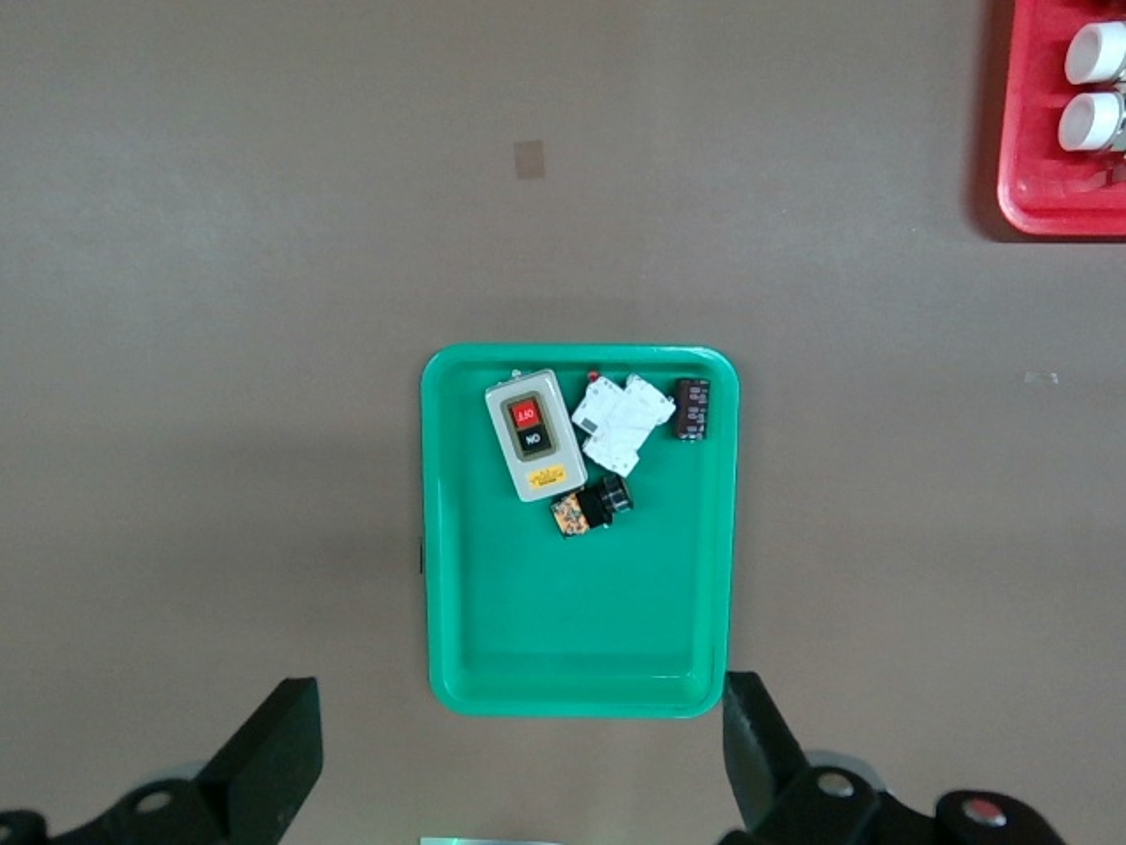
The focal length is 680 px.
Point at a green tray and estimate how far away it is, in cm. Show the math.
Location: (600, 624)
Endpoints: (579, 345), (579, 715)
Size in pixels = 715 - 345 = 370 px
True size ≈ 32.8 cm
Distance from the camera = focal length · true size / size in pixels = 680 · 32.8 / 370 = 60.3 cm
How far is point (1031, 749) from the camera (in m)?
0.637
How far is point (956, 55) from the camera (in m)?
0.537
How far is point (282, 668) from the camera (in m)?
0.637
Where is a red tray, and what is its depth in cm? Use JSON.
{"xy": [1052, 192], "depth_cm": 55.3}
